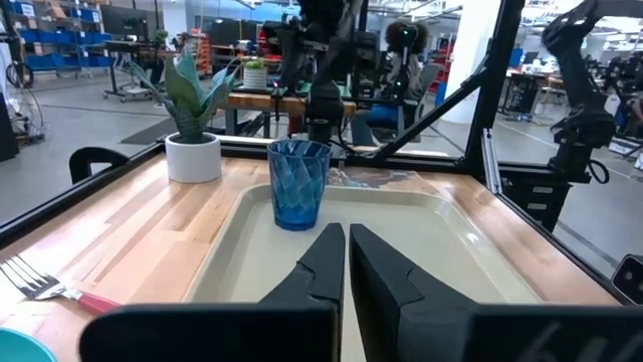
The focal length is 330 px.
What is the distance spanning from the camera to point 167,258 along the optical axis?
395 mm

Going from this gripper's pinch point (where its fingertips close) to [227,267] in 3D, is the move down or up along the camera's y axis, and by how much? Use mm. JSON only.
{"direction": "down", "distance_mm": 82}

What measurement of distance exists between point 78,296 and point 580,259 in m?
0.62

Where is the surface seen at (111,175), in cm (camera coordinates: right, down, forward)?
(-38.2, -1.5, 58.0)

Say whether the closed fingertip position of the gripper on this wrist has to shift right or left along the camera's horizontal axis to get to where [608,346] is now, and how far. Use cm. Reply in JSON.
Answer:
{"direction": "right", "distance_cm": 2.2}

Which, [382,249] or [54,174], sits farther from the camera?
[54,174]

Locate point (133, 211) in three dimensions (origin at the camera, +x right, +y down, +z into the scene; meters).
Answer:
(-0.290, 0.042, 0.492)

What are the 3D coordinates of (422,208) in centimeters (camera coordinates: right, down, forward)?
(17.1, 4.3, 56.3)

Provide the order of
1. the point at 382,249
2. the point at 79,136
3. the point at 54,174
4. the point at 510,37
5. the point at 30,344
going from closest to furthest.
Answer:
the point at 382,249 → the point at 30,344 → the point at 510,37 → the point at 54,174 → the point at 79,136

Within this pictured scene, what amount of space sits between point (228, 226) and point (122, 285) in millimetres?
133

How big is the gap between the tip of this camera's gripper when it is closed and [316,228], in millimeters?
377

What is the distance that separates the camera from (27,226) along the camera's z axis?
0.42 metres

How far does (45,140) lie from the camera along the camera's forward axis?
10.929ft

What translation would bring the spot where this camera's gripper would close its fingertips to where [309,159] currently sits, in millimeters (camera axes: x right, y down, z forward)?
(-28, -51, 313)

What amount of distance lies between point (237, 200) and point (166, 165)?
10.69 inches

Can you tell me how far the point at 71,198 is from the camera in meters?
0.49

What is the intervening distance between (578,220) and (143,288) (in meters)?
3.31

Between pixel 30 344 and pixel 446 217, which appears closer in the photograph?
pixel 30 344

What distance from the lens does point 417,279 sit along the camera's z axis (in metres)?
0.07

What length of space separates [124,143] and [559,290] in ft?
12.40

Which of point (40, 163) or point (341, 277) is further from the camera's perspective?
point (40, 163)

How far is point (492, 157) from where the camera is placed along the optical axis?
708 millimetres

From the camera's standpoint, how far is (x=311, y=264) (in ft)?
0.25

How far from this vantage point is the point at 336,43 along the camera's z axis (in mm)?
507

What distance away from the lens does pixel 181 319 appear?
35 millimetres

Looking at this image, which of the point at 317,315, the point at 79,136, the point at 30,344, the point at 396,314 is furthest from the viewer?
the point at 79,136

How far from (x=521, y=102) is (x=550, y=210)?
534.2 centimetres
